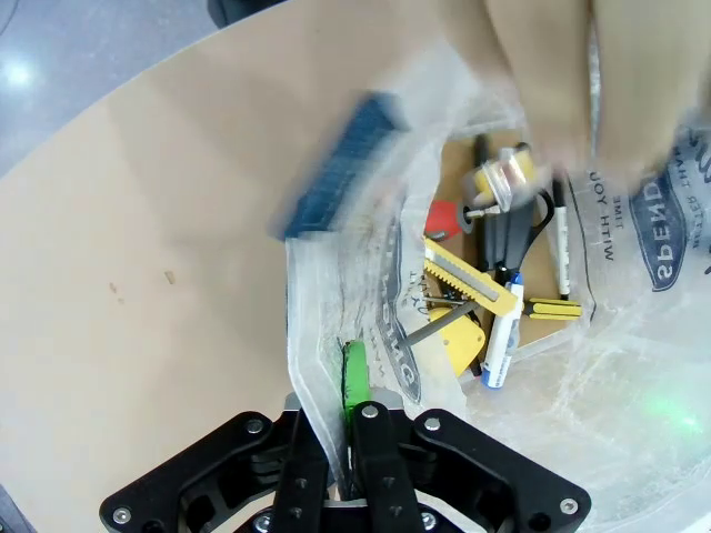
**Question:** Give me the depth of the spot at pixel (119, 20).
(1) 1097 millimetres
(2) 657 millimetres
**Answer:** (1) 1097 millimetres

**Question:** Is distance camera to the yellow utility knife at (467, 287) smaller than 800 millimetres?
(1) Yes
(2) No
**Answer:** (1) Yes

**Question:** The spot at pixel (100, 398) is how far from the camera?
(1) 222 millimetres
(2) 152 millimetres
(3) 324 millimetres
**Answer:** (3) 324 millimetres

